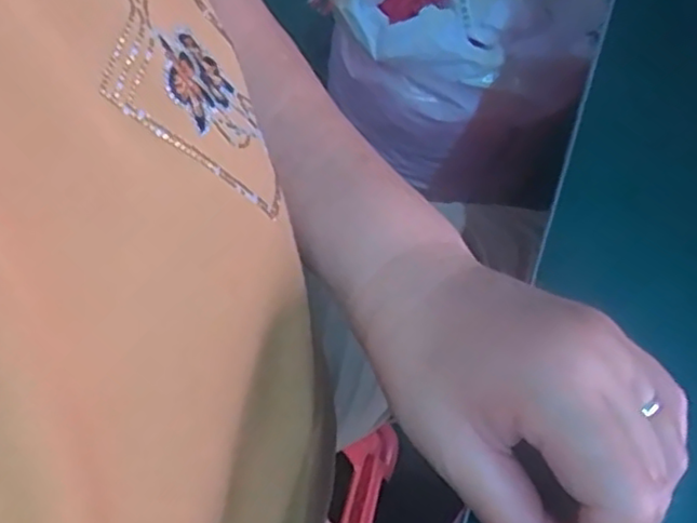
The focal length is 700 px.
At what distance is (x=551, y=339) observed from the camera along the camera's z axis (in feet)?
0.754

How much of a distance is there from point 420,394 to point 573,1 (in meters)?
0.809

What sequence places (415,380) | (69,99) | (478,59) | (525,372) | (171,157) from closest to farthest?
(69,99) → (171,157) → (525,372) → (415,380) → (478,59)

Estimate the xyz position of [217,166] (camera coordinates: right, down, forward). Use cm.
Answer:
(-3.9, -2.8, 21.3)

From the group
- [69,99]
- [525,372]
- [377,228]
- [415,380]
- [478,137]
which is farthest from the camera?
[478,137]

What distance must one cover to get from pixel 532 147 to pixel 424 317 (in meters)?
0.622

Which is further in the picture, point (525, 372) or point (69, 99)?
point (525, 372)

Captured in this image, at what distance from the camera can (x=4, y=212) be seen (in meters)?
0.155

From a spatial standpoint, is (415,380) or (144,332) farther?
(415,380)

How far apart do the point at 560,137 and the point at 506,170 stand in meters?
0.088

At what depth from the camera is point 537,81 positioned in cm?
80.0

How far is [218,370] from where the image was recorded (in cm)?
21.4

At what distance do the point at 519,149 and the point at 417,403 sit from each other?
2.108 ft

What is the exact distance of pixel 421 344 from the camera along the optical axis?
247mm

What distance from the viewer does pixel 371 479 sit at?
0.883 meters

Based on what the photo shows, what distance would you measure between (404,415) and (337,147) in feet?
0.401

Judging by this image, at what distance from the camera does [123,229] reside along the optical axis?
18.3cm

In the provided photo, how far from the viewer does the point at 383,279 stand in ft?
0.868

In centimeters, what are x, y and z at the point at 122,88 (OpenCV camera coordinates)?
(-5.9, -4.5, 18.8)

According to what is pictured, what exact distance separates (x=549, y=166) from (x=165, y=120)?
68.6 cm

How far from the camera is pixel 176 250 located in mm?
198

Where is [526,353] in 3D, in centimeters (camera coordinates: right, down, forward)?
(5.8, 3.0, 22.7)

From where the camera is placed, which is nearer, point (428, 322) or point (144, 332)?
point (144, 332)
